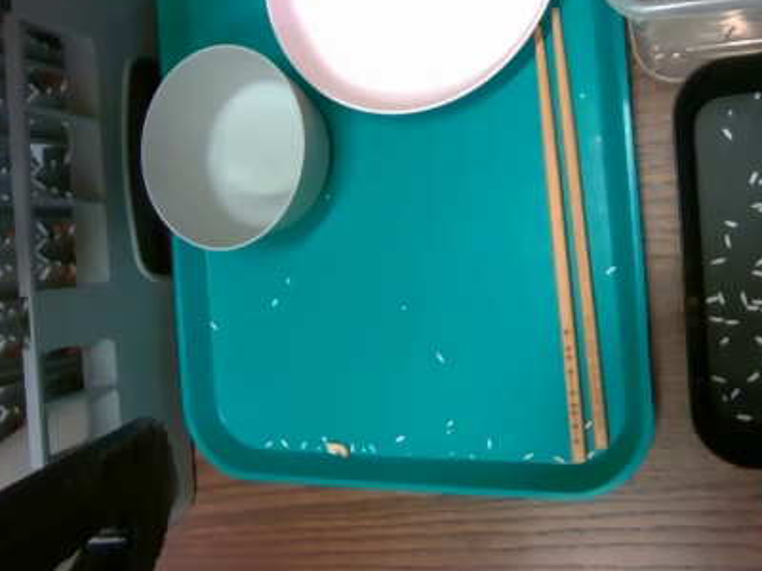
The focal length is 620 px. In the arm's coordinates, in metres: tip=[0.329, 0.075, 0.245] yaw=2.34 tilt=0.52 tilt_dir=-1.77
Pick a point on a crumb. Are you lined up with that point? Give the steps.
Crumb: pixel (334, 446)
Going straight down, the gripper lands at: (612, 288)
Gap right in the image ≈ -0.169 m
Gap up in the image ≈ -0.106 m
Image right, in the arm's axes = (cos(yaw), sin(yaw)) = (cos(2.34), sin(2.34)) = (-0.696, 0.718)
Image up, in the arm's axes = (-sin(yaw), cos(yaw)) = (-0.718, -0.696)
Move = gap right × image right + gap up × image up = -0.169 × (-0.696, 0.718) + (-0.106) × (-0.718, -0.696) = (0.194, -0.048) m
Target = tip + move = (0.329, 0.075) + (0.194, -0.048) = (0.523, 0.027) m
Distance to move = √(0.194² + (-0.048)²) = 0.200 m
Lined up (within 0.02 m)? 0.200 ≥ 0.02, so no
